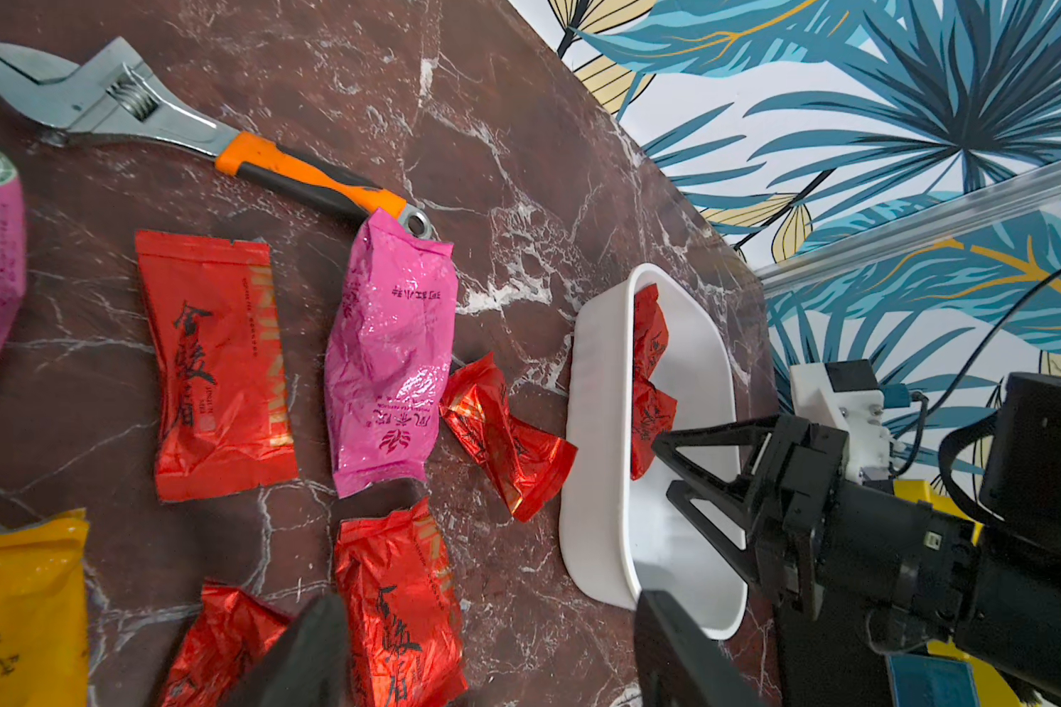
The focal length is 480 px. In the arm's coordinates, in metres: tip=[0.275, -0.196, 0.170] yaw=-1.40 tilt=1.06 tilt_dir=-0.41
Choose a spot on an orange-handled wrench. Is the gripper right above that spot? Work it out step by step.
Orange-handled wrench: at (281, 172)
Where the gripper would land: (228, 568)
Error right in the picture ~ -0.010 m (measured in the arm's xy plane; from this camera angle, the point appears right of the landing spot)
Error up in the picture ~ 0.175 m
Picture right, in the arm's axes = (cos(yaw), sin(yaw)) = (cos(-1.40), sin(-1.40)) = (0.170, -0.985)
Picture up, in the arm's axes = (-sin(yaw), cos(yaw)) = (0.985, 0.170)
Move = error right * picture right + error up * picture up = -0.010 * (0.170, -0.985) + 0.175 * (0.985, 0.170) = (0.171, 0.040) m
New position = tip + move = (0.275, -0.196) + (0.171, 0.040) = (0.446, -0.156) m
Length of the move = sqrt(0.171**2 + 0.040**2) = 0.176 m
Lined up (within 0.02 m)? 0.176 >= 0.02, so no
